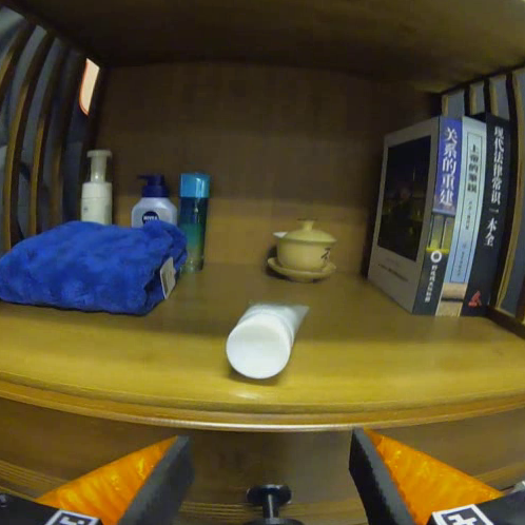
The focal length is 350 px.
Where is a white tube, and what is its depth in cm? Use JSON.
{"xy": [263, 339], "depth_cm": 19.8}
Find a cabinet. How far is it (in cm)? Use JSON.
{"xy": [263, 461], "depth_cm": 17.9}
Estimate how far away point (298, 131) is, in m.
0.466
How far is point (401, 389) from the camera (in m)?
0.204
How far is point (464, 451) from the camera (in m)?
0.202
